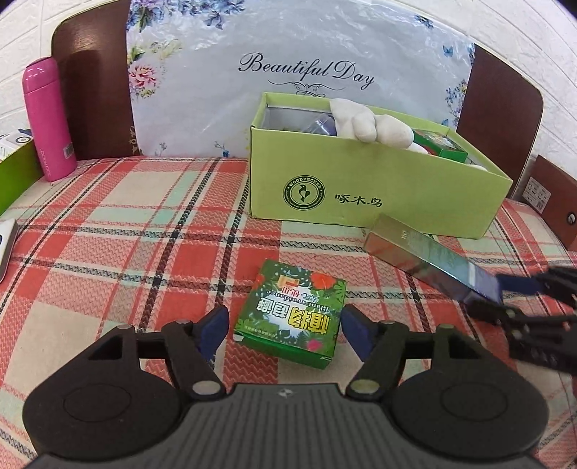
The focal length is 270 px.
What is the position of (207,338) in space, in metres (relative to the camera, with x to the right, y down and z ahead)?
(-0.034, 0.041, 0.108)

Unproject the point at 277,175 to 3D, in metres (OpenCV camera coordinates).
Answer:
(-0.006, -0.057, 0.216)

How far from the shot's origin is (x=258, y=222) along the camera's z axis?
0.24 metres

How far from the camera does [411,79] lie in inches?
11.10

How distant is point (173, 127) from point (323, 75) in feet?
0.70

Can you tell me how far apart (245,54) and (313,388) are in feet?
1.13

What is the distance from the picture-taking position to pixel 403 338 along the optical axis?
8.5 centimetres

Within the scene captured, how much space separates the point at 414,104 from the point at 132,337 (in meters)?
0.40

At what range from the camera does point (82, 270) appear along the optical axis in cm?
17.8

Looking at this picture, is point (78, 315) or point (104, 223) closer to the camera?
point (78, 315)

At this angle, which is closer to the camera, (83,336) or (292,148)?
(83,336)

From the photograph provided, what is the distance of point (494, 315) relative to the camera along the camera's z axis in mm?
167

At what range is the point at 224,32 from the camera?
24.4cm

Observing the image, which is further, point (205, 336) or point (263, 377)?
point (263, 377)

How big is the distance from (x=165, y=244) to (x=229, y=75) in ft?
0.74

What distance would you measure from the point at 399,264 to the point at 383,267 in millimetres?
14

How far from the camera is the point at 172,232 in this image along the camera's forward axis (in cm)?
22.3

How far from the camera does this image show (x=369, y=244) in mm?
224

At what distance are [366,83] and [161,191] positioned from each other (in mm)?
287

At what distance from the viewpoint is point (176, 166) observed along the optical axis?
12.45 inches

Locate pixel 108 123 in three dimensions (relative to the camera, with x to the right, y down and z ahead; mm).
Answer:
(-266, -181, 309)

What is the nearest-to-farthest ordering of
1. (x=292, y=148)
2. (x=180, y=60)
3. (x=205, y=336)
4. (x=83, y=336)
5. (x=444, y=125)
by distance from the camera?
(x=205, y=336) → (x=83, y=336) → (x=292, y=148) → (x=180, y=60) → (x=444, y=125)

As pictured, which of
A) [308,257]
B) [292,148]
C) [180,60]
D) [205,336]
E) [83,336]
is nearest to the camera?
[205,336]
